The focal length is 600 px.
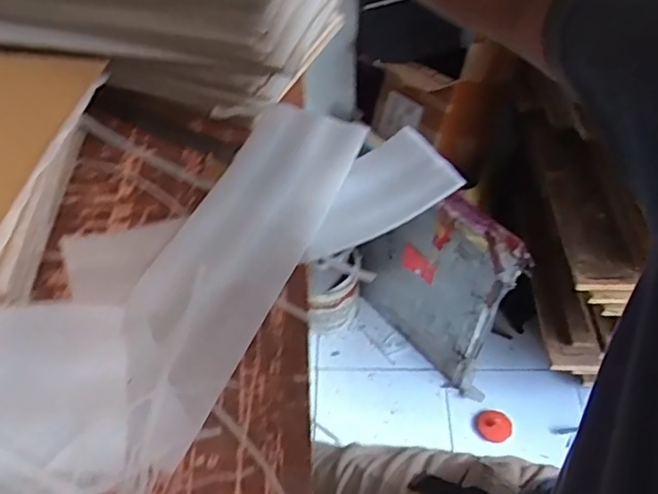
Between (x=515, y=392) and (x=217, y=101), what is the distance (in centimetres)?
106.0

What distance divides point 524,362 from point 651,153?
120.1cm

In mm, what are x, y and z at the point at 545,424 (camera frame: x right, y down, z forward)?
(479, 394, 1325)

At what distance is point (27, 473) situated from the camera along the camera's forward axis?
36.6cm

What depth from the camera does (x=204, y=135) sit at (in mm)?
622

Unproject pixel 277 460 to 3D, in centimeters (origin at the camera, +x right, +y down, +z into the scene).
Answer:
(-3.4, 14.3, 40.2)

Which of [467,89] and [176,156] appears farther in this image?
[467,89]

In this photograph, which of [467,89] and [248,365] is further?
[467,89]

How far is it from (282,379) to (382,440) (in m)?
0.980

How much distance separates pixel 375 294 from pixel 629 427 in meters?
1.207

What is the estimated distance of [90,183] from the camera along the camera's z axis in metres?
0.575

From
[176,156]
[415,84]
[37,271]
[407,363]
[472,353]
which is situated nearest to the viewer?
[37,271]

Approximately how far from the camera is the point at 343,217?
54.9 cm

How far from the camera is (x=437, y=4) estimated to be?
46.9cm

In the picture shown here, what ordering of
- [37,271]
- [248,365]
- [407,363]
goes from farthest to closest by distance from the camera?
1. [407,363]
2. [37,271]
3. [248,365]

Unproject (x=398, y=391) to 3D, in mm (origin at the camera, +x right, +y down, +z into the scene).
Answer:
(164, 343, 1417)

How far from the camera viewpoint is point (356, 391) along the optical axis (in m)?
1.421

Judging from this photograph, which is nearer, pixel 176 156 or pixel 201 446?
pixel 201 446

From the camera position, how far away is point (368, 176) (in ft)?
1.893

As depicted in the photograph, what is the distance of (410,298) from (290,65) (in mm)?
920

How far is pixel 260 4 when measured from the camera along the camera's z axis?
542 mm

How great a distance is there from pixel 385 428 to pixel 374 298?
325 millimetres

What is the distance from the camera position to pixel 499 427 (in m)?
1.326
